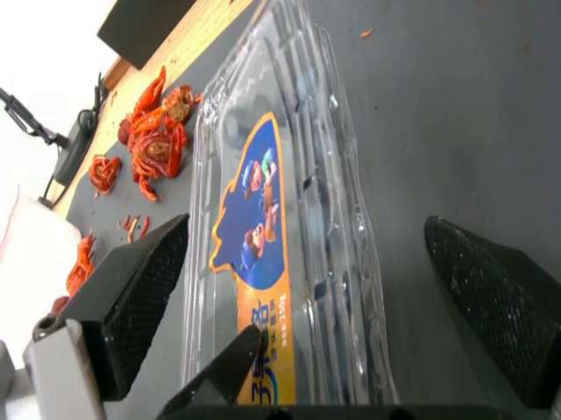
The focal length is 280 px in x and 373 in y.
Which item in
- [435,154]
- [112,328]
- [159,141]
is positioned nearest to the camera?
[112,328]

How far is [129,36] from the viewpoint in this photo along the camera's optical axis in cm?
48.2

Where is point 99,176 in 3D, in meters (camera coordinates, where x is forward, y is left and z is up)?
(0.396, 0.256, 0.035)

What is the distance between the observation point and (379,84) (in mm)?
164

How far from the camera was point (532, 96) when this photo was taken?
4.41 inches

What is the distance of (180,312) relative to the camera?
21.7cm

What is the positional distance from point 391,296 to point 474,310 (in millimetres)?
37

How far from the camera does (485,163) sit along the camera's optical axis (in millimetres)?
116

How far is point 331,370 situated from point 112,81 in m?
0.673

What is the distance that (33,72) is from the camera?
728 millimetres

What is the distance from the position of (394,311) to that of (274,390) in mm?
58

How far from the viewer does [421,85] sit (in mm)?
146

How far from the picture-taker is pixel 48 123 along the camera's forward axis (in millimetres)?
679

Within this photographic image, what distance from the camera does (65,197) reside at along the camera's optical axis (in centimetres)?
57.2

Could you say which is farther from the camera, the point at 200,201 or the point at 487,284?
the point at 200,201

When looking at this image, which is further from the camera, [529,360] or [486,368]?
[486,368]

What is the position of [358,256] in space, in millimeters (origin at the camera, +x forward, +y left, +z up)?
(134, -36, -17)

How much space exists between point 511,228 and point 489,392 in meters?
0.045

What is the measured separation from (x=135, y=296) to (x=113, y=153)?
0.441m

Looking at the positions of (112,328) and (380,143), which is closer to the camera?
(112,328)

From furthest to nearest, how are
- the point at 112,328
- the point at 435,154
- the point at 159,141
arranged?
1. the point at 159,141
2. the point at 435,154
3. the point at 112,328

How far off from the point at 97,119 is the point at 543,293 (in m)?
0.719

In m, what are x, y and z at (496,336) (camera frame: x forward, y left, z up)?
(0.082, -0.063, -0.028)
